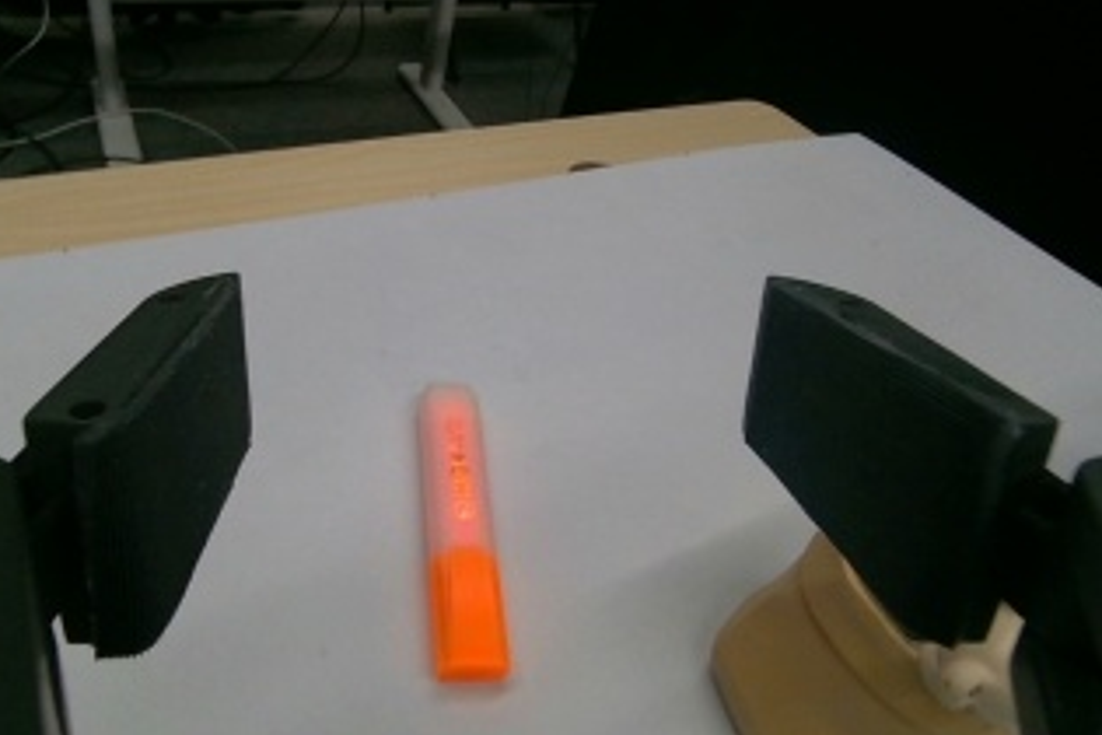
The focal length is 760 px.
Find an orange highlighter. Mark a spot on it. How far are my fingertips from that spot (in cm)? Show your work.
Where the fingertips would meet: at (519, 332), depth ≈ 11.2 cm
Orange highlighter: at (470, 624), depth ≈ 24.7 cm
Forward = object depth - fingertip depth = 24.7 - 11.2 = 13.5 cm
Right of the fingertips ≈ -0.4 cm
Down from the fingertips ≈ 9.8 cm
Total distance = sqrt(forward^2 + right^2 + down^2) = sqrt(13.5^2 + (-0.4)^2 + 9.8^2) = 16.7 cm
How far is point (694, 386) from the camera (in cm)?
36.7
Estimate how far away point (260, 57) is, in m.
1.941
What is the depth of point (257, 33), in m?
2.034
